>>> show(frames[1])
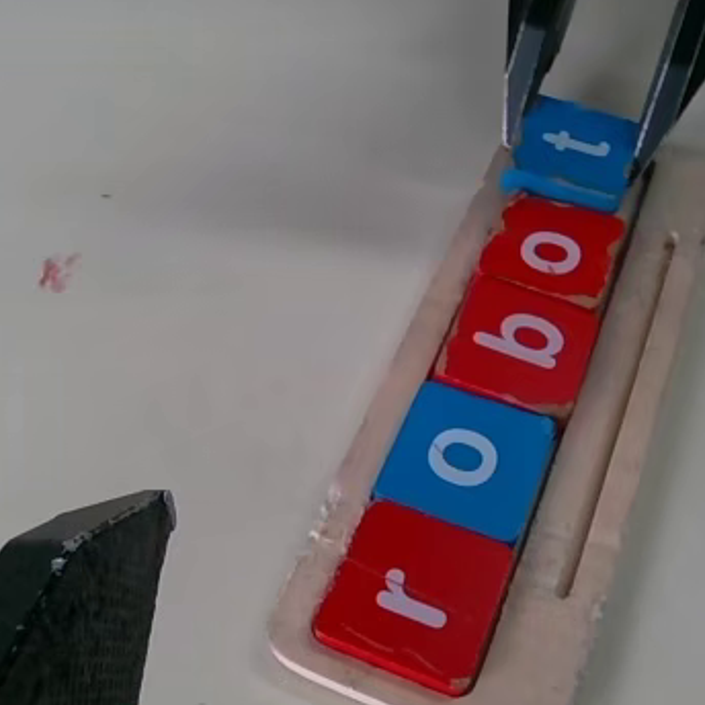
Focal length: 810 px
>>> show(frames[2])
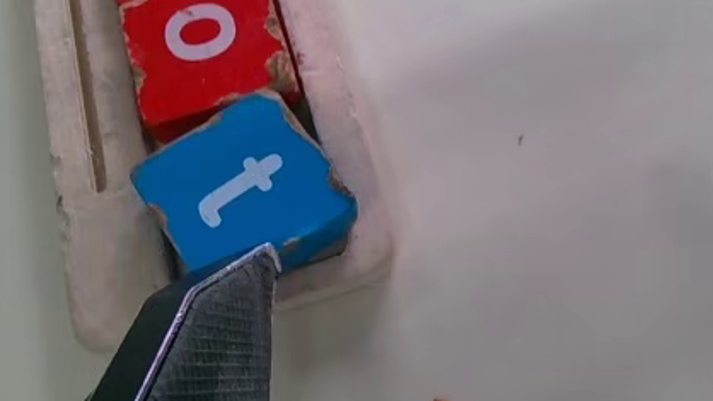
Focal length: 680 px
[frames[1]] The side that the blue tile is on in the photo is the right.
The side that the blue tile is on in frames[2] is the left.
